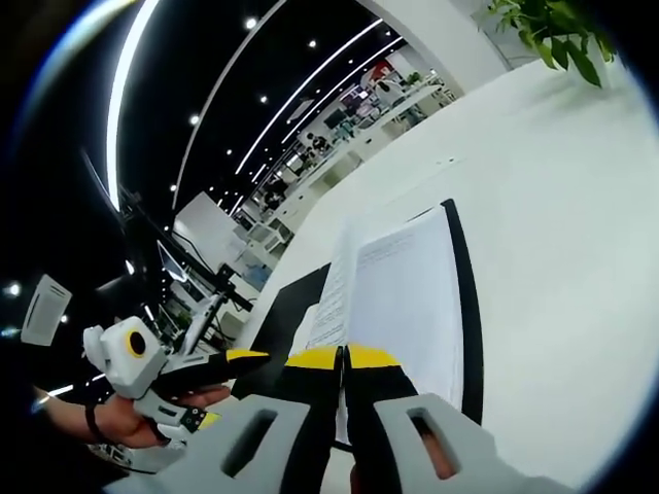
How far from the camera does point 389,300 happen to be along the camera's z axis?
0.235 m

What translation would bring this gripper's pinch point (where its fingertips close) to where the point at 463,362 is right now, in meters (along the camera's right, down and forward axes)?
(0.093, 0.023, 0.006)

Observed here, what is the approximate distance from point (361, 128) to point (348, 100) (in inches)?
71.09

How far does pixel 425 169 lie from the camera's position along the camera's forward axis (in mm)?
430

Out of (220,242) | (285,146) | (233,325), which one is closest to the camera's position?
(233,325)

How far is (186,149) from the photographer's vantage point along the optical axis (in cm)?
260.0

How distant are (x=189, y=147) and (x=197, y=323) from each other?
336.0cm

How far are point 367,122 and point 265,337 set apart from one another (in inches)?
148.73

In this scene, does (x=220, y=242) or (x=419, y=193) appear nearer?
(x=419, y=193)

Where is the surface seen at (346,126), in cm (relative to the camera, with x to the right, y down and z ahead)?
(22.6, -320.8, 489.0)

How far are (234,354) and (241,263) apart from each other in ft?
14.391

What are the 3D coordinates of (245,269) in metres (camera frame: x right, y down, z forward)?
(-1.852, 0.341, 4.117)

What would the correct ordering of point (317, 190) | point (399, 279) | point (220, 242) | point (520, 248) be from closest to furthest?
point (520, 248)
point (399, 279)
point (317, 190)
point (220, 242)

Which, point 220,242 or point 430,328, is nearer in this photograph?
point 430,328

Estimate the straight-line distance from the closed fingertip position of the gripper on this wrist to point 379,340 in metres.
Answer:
0.091

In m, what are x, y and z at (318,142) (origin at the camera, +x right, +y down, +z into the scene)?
(-0.481, -2.799, 5.061)

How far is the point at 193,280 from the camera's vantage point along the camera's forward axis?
0.513 meters

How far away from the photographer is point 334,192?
1.005 m

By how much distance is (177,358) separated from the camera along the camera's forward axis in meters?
0.182

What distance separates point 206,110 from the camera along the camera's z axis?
2.136 metres

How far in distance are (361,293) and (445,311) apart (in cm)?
12.6

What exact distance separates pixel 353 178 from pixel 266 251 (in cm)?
290.8

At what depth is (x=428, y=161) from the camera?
443mm

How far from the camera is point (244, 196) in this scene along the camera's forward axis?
5.265m

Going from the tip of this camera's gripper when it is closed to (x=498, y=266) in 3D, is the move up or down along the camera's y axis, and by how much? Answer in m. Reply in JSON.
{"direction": "up", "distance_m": 0.049}

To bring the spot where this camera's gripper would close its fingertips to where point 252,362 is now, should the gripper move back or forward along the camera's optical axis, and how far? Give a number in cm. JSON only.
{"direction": "forward", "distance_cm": 7.8}

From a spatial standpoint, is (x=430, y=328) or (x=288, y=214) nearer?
(x=430, y=328)
